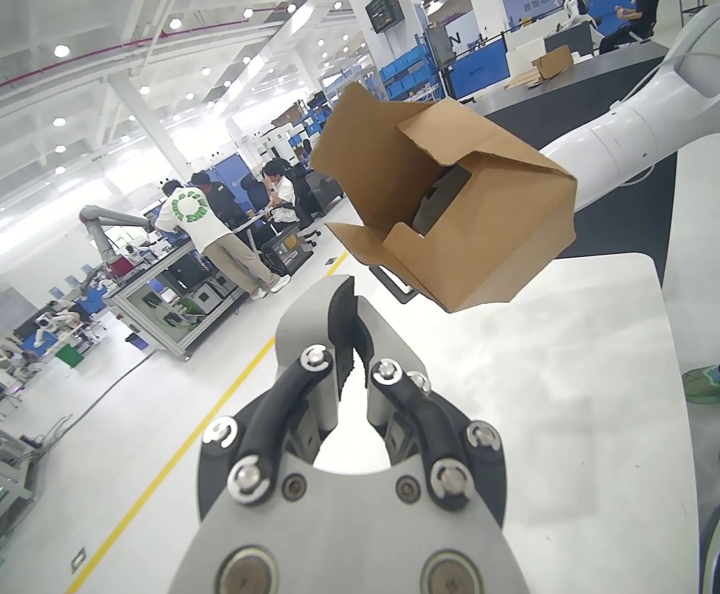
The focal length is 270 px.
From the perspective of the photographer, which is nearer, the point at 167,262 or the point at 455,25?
the point at 167,262

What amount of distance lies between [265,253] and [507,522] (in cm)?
309.4

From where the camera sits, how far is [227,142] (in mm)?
6654

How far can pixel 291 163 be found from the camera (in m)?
4.367

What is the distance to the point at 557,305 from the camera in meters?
0.474

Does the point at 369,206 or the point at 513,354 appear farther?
the point at 513,354

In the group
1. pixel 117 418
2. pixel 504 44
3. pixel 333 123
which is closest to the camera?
pixel 333 123

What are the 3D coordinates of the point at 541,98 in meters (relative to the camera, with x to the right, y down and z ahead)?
(0.583, -0.616, 0.767)

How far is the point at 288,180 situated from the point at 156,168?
5.056m

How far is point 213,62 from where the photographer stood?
615.7cm

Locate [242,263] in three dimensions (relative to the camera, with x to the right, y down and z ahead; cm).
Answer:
(-114.3, -38.4, 281.2)

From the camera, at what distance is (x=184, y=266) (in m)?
3.209

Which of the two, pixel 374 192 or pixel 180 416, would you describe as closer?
pixel 374 192

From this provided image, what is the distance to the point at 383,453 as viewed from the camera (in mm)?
430

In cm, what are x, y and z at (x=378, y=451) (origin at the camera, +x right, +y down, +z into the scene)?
(4.5, 25.0, 43.8)

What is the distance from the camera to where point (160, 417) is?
83.46 inches

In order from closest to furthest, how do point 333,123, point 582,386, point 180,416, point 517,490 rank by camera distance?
point 333,123, point 517,490, point 582,386, point 180,416

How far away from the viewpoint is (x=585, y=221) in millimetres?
864

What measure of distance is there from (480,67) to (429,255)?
7719 mm

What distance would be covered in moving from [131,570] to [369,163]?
2106 millimetres

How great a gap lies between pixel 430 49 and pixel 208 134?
17.858 ft

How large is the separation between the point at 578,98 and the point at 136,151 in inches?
329.18

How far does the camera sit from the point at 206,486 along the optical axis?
6.4 cm
